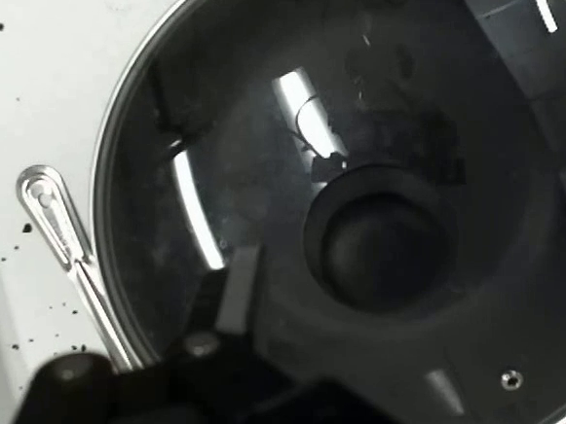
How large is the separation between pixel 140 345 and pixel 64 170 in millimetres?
147

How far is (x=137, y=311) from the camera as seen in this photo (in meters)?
0.33

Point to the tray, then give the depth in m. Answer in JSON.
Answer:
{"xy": [24, 94], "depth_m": 0.421}

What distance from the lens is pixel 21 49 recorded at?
41.5cm

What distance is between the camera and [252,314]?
12.9 cm

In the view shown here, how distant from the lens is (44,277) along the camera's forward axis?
0.45 m

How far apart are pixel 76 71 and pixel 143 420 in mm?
337

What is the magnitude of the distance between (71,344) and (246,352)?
369 mm

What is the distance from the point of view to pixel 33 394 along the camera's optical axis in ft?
0.35

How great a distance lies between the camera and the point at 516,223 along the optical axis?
1.226ft

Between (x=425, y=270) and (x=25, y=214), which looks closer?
(x=425, y=270)

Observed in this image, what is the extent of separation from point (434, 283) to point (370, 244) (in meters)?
0.03

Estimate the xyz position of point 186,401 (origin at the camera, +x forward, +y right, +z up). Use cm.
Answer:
(11.2, -1.5, -2.9)

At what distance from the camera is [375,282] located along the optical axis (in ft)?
0.83

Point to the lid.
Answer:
[483, 55]

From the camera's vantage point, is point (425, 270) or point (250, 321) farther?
point (425, 270)

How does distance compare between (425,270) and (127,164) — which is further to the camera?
(127,164)

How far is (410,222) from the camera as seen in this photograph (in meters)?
0.25

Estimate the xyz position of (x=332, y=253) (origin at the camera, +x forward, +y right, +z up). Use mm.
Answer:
(253, 18, -15)
